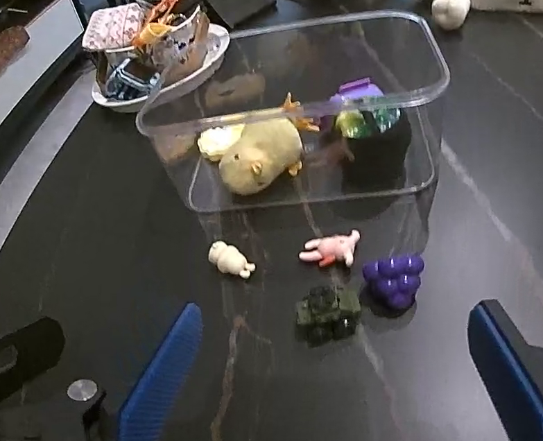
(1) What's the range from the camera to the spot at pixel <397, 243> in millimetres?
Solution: 301
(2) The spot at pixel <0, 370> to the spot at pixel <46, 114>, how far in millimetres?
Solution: 1784
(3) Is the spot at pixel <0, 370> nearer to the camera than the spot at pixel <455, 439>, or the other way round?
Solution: spot at pixel <0, 370>
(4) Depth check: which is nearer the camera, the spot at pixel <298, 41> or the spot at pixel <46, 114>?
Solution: spot at pixel <298, 41>
